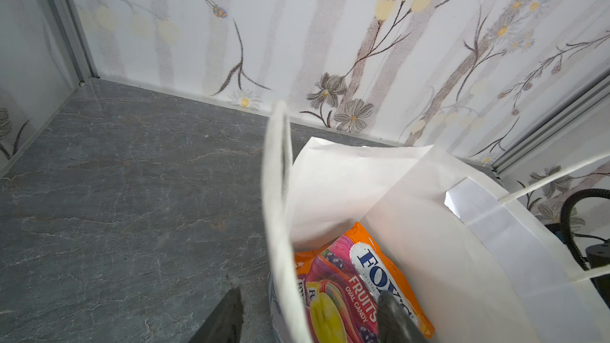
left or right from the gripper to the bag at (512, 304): Right
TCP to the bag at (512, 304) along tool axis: 2.6 in
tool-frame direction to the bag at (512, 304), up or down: Down
